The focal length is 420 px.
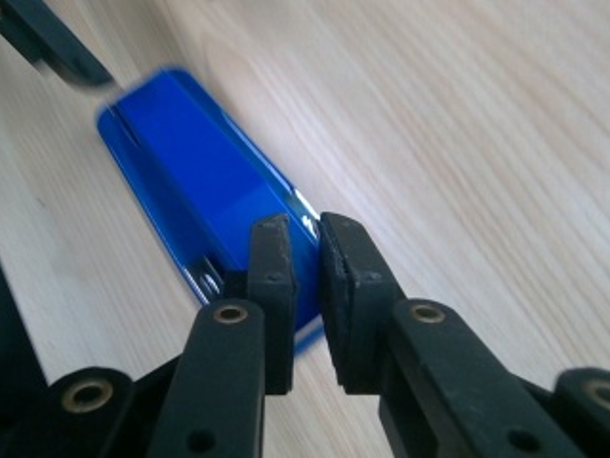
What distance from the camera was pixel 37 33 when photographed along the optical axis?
11.5 centimetres

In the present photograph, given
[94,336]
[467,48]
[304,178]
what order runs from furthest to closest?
[467,48] > [304,178] > [94,336]

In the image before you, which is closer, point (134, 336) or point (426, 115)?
point (134, 336)

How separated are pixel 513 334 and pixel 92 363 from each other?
6.40 inches

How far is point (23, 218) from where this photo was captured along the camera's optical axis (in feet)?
0.552

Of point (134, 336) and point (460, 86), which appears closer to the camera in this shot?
point (134, 336)

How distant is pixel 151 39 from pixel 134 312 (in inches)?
5.27

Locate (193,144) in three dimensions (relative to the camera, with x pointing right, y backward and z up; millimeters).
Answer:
(-45, -165, 34)

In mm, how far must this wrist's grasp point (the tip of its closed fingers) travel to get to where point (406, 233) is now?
77

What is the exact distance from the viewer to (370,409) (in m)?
0.155

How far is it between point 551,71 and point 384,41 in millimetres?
79

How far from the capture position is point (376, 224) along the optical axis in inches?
6.96

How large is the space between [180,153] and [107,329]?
0.075m

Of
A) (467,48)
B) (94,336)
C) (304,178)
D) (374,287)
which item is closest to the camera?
(374,287)

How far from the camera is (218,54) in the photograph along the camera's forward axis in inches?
7.79

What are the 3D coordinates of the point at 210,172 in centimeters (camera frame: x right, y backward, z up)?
(-3.7, -16.0, 2.2)

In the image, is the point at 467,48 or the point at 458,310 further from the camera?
the point at 467,48

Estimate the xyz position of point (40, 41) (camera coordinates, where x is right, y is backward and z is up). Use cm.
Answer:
(-7.9, -11.7, 5.6)

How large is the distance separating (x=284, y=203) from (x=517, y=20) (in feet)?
0.513

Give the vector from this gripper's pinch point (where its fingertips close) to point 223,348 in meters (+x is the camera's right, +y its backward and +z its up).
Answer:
(-0.011, 0.051, -0.012)

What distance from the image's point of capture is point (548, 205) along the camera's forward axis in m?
0.183

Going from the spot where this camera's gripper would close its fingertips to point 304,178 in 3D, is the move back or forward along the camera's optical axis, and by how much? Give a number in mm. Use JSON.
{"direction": "forward", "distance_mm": 68}

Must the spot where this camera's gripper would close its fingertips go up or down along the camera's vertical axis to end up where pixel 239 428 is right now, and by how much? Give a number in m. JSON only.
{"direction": "down", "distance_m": 0.017}

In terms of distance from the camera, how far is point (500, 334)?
6.51 inches

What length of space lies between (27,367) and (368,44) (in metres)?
0.251

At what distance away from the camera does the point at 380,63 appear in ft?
0.658

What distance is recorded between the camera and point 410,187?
0.182 meters
